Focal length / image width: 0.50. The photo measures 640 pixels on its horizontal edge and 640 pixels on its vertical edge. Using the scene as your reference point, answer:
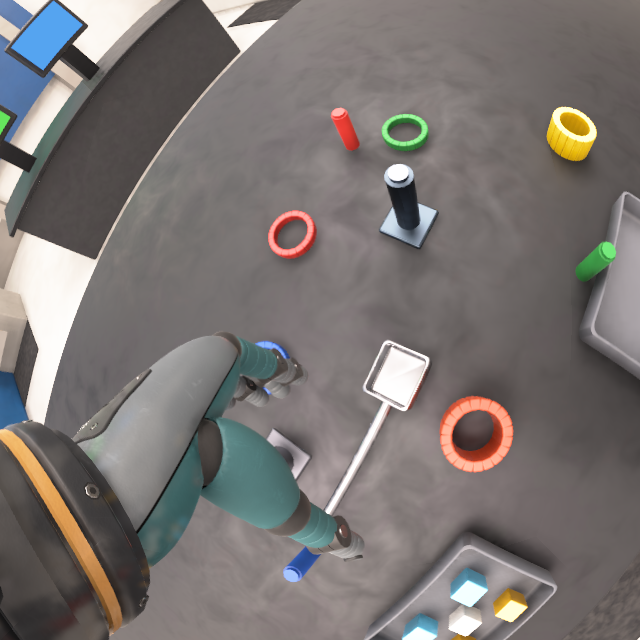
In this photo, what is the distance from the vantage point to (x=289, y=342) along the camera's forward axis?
1.171 ft

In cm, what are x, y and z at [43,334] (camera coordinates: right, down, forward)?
(-257.9, 13.5, 220.5)

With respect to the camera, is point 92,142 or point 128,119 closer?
point 92,142

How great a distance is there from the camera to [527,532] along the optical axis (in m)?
0.227

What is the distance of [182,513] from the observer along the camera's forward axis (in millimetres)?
67

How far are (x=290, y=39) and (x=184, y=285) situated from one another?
564 millimetres

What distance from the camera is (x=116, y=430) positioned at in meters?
0.070

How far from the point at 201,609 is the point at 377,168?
0.683 m

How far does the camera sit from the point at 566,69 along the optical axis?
0.936 ft

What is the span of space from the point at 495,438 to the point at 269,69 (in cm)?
69.1

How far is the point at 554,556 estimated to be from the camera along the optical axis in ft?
0.677

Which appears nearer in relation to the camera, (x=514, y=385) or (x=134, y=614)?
(x=134, y=614)

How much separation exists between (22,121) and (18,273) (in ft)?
6.905

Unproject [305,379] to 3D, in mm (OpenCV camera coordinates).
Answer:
(-10, 41, 216)

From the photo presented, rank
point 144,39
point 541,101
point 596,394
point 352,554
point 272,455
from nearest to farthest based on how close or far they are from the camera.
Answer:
point 272,455 → point 352,554 → point 596,394 → point 541,101 → point 144,39

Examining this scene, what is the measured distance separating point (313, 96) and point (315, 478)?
53.9cm

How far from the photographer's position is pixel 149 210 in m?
0.507

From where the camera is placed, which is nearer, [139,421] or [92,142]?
[139,421]

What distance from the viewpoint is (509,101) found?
1.029 feet

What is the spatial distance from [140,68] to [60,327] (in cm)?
210.5

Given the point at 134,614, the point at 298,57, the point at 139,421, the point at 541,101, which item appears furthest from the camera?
the point at 298,57

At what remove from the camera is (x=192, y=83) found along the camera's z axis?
6.081ft

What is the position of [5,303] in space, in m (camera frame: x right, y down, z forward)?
(-3.439, -0.180, 2.295)
